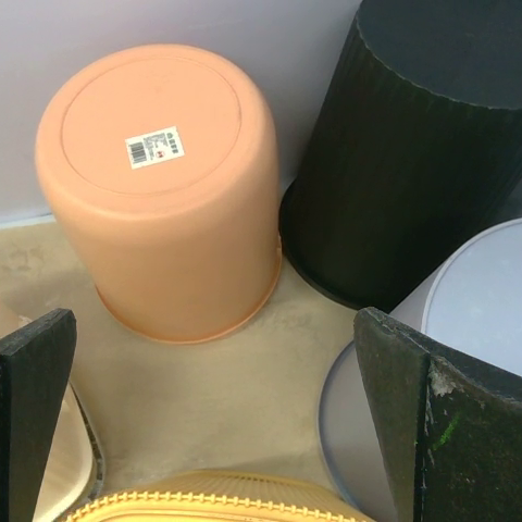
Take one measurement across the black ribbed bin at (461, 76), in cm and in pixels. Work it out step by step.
Actual span ≈ 18.4 cm
Opposite edges: (332, 80), (504, 197)
Apparent span = √((504 − 332)² + (197 − 80)²) = 208 px
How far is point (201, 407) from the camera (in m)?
0.522
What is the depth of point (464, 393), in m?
0.085
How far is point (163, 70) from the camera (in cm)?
40.6
